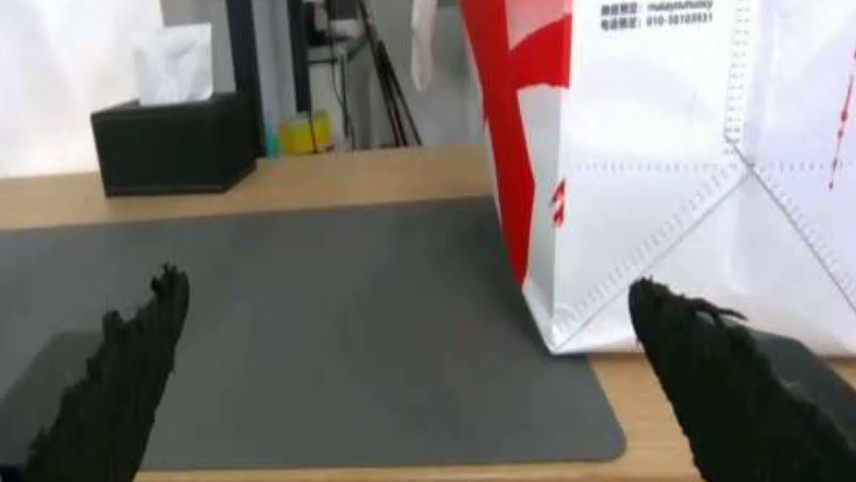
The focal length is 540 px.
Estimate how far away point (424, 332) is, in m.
0.41
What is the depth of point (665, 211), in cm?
32.2
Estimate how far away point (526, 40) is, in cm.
33.6
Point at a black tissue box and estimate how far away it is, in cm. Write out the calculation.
Location: (201, 146)
Edges: (97, 154), (259, 138)
Apparent size = √((259 − 97)² + (154 − 138)²) = 163 px
Real size ≈ 23.8 cm
Depth = focal length × real size / apparent size = 540 × 23.8 / 163 = 78.8 cm
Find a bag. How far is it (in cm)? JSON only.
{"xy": [680, 53], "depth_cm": 30.1}
